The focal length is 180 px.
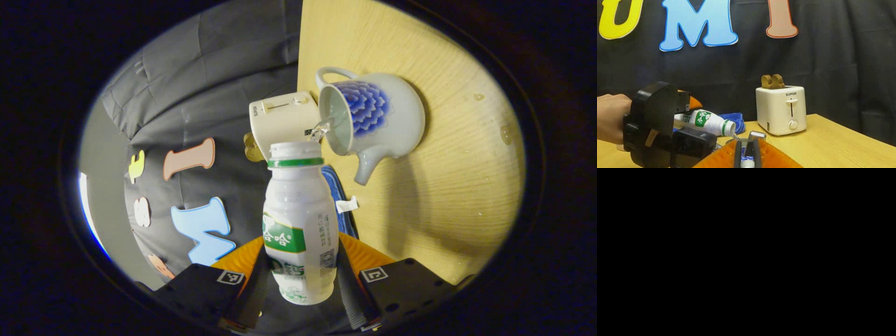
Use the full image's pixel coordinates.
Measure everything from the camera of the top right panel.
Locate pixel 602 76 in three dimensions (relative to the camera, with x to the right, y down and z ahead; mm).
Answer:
(-716, -15, 674)

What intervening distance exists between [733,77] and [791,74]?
0.255 m

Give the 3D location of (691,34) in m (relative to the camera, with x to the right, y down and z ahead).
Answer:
(-0.239, -0.242, 0.717)

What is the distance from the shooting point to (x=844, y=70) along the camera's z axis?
2.233ft

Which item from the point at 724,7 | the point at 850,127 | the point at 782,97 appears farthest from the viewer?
the point at 724,7

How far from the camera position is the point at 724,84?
0.747 m

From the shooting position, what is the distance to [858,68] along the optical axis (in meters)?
0.633

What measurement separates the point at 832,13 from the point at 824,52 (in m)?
0.223

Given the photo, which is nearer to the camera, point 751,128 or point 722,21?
point 751,128

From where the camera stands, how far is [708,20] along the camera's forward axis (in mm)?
724

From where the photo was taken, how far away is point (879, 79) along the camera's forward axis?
539 mm

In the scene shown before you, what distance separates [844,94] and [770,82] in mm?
353

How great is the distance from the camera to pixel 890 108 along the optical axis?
0.491m

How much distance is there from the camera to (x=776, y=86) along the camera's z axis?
601 mm

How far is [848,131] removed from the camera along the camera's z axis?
45.3 centimetres

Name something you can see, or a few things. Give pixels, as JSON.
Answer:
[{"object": "lid", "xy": [757, 135]}]

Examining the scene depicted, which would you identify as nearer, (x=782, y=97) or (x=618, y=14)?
(x=782, y=97)

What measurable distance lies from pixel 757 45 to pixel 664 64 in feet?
1.381
